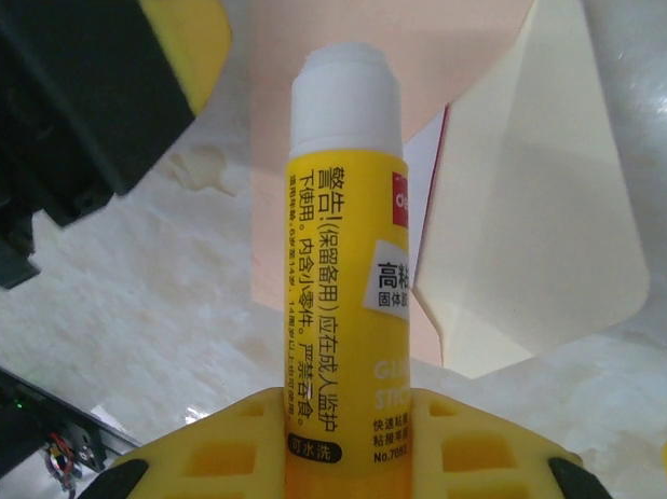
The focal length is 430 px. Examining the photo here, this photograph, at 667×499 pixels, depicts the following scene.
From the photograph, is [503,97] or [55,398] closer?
[503,97]

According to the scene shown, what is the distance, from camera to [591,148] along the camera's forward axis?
0.145 meters

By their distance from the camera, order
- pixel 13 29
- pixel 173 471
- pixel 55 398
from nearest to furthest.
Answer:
pixel 173 471, pixel 13 29, pixel 55 398

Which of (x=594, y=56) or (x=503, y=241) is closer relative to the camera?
(x=594, y=56)

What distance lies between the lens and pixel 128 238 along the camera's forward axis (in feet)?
0.915

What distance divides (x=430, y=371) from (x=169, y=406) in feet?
0.762

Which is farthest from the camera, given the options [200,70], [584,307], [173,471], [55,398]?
[55,398]

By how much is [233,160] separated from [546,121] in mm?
142

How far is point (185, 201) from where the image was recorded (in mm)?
241

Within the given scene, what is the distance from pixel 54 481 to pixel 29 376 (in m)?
0.207

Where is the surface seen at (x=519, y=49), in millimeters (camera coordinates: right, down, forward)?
(63, -68, 142)

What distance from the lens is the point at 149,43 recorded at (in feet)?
0.381

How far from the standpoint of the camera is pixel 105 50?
0.110 meters

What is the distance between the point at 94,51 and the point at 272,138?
9.6cm

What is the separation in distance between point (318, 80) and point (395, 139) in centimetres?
1.9

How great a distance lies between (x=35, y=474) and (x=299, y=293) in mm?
709

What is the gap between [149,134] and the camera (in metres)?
0.128

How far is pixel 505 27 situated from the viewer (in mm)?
142

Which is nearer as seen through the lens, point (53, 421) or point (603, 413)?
point (603, 413)

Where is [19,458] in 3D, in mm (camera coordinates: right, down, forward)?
(-323, 215, 429)

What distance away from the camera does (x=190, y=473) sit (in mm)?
65

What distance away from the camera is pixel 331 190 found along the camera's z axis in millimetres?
77

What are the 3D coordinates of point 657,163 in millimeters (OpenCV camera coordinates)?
(106, -28, 138)
